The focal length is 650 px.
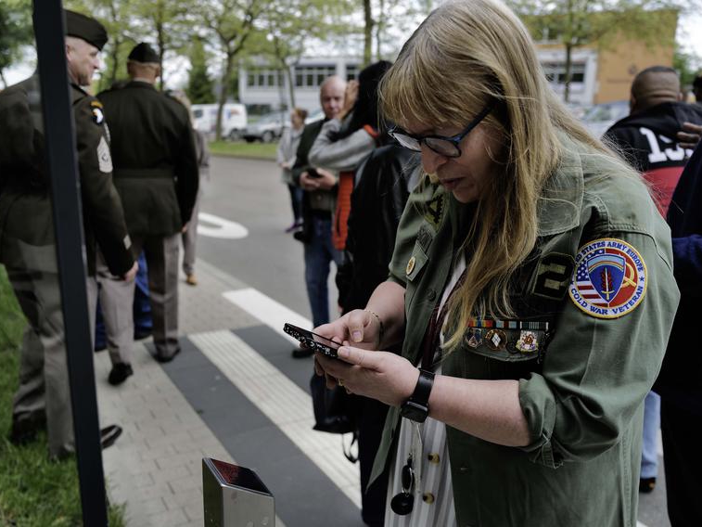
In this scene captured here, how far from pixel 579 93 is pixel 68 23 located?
158 ft

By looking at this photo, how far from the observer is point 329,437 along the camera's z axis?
142 inches

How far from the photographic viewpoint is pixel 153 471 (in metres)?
3.15

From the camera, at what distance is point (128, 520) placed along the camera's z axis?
2741mm

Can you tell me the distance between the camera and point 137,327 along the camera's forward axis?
519 centimetres

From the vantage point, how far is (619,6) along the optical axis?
20138 mm

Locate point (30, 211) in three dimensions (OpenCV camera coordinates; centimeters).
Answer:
(-130, -21, 258)

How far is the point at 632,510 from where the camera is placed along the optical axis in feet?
4.51

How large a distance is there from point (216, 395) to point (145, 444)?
2.40 ft

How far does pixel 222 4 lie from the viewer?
24379mm

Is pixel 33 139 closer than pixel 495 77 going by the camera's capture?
No

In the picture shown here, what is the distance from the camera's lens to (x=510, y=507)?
1.25 metres

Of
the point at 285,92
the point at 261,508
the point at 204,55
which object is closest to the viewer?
the point at 261,508

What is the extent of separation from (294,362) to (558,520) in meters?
3.60

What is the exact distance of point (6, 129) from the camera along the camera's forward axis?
2.43 meters

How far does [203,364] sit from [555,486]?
376 cm

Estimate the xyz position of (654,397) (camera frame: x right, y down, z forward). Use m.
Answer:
(1.45, 0.64, 3.17)

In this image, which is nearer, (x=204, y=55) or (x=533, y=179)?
(x=533, y=179)

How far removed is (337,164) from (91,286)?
1.57 m

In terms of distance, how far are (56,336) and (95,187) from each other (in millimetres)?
764

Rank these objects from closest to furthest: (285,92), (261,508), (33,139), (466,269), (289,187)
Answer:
(261,508)
(466,269)
(33,139)
(289,187)
(285,92)

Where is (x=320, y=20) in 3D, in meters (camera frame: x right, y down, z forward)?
(-1.27, -10.00, 26.78)

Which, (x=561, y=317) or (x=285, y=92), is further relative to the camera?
(x=285, y=92)
